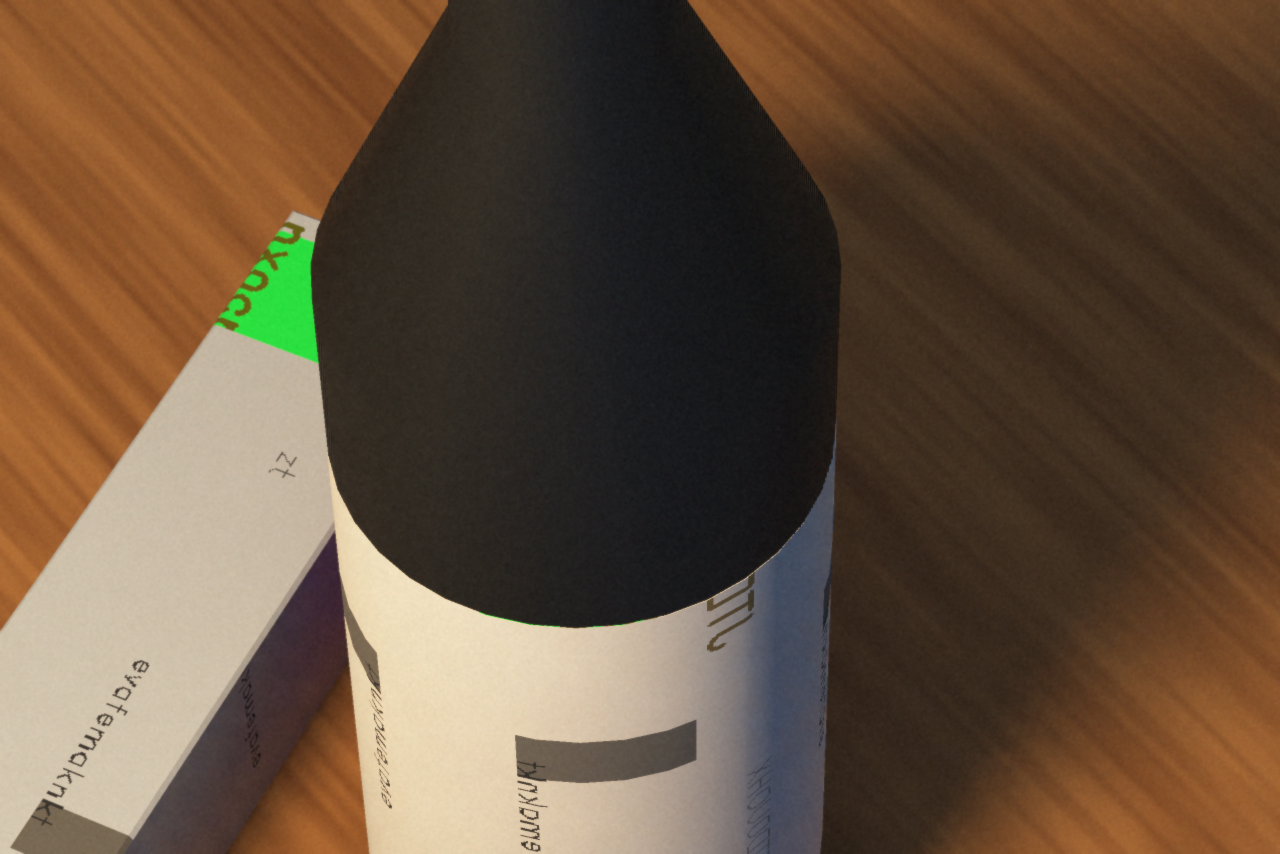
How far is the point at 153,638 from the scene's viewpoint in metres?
0.801

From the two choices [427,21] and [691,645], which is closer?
[691,645]

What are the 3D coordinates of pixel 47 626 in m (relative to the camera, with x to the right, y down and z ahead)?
(-0.103, 0.035, 0.803)

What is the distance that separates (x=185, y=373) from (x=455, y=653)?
0.172 meters

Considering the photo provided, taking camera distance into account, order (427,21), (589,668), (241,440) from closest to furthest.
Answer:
(589,668), (241,440), (427,21)

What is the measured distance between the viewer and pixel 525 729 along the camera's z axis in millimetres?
689

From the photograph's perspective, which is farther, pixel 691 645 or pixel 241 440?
pixel 241 440

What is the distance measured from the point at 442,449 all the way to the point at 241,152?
0.964ft

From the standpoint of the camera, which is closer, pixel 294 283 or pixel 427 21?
pixel 294 283

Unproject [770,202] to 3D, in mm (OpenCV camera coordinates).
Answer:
(18, -31, 641)

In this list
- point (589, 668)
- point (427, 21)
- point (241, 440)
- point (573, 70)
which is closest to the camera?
point (573, 70)

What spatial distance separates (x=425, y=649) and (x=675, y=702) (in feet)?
0.124

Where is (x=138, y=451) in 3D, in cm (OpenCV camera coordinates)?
(-8.9, 0.4, 82.6)

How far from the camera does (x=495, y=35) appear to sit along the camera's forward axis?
0.606 meters

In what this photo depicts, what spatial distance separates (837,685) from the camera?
2.767 ft

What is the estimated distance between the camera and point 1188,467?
873mm

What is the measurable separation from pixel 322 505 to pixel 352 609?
0.116 m

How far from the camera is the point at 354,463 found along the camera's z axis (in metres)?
0.666

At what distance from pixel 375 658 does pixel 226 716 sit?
0.101 m

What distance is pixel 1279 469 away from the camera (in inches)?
34.37

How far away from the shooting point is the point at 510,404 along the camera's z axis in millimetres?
635

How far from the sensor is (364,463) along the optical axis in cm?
66.2

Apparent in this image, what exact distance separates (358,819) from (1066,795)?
12.7 cm
